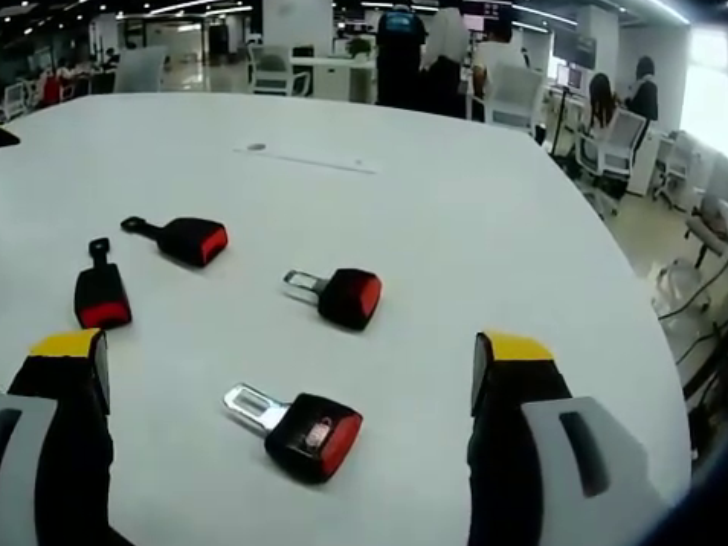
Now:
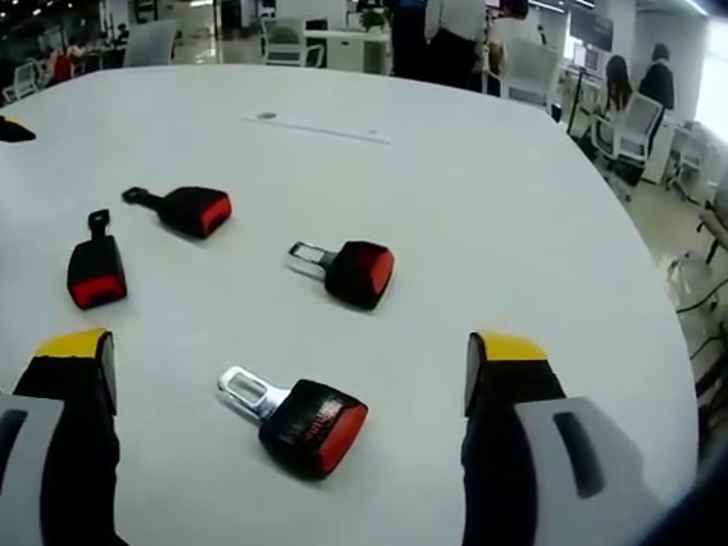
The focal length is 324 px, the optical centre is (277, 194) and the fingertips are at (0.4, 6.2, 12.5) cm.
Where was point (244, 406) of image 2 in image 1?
[250, 419]
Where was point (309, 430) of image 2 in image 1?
[310, 437]
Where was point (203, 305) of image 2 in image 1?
[205, 329]
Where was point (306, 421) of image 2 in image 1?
[307, 429]
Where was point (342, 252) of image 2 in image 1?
[333, 279]
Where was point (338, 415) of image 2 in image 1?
[336, 424]
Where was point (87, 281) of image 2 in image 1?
[94, 307]
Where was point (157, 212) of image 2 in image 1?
[157, 242]
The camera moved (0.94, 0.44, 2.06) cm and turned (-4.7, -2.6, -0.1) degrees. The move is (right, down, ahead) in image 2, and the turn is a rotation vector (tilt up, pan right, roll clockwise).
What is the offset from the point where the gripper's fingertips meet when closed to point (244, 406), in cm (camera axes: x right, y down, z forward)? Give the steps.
Match in image 1: (250, 419)
Lens distortion: too large to triangulate
Estimated depth ≈ 17.4 cm
Right of the camera ≈ -2.1 cm
Down from the camera ≈ 13.6 cm
From the fingertips = (right, down, depth) − fingertips = (-2.1, 13.6, 17.4) − (0.4, 6.2, 12.5) = (-2.5, 7.4, 4.9) cm
Between the fingers? no
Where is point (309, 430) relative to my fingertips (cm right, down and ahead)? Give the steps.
Match in image 1: (310, 437)
Lens distortion: too large to triangulate
Estimated depth ≈ 13.9 cm
Right of the camera ≈ 1.7 cm
Down from the camera ≈ 12.6 cm
From the fingertips = (right, down, depth) − fingertips = (1.7, 12.6, 13.9) − (0.4, 6.2, 12.5) = (1.3, 6.4, 1.4) cm
Between the fingers? no
